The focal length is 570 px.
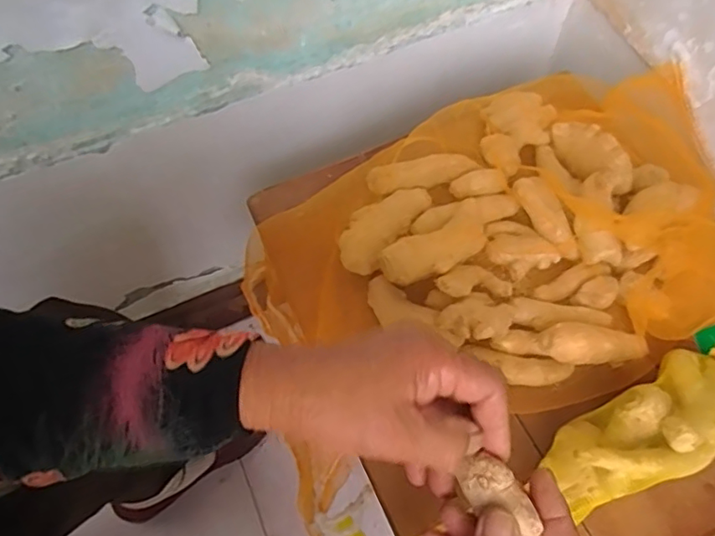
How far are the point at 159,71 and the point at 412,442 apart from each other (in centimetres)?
38.2

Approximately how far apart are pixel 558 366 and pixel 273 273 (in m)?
0.23

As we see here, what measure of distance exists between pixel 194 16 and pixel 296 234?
190 millimetres

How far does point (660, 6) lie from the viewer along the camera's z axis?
524mm

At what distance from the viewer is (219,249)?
0.72 meters

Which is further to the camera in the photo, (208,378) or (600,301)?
(600,301)

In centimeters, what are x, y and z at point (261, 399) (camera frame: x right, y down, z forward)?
(-4.5, 6.1, 26.4)

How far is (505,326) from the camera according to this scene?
409 millimetres

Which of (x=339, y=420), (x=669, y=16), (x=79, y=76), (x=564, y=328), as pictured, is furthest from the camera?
(x=669, y=16)

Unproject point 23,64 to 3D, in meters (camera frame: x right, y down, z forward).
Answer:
(-0.252, -0.154, 0.429)

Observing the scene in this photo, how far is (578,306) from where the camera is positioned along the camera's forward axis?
17.13 inches

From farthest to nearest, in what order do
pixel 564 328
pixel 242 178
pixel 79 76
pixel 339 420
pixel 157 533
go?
pixel 157 533 > pixel 242 178 > pixel 79 76 > pixel 564 328 > pixel 339 420

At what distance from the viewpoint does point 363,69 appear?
0.57 metres

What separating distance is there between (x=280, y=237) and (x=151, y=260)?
0.902 feet

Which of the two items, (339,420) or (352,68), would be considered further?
(352,68)

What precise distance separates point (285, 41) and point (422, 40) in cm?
15.1

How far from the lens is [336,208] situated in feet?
1.59

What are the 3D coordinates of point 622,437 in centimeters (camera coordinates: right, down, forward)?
(17.0, 10.9, 36.5)

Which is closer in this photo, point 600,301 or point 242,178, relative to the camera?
point 600,301

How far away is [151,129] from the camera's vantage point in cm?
52.6

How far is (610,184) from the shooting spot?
448 millimetres

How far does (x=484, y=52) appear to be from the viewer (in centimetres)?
63.5

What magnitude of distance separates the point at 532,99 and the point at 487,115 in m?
0.04
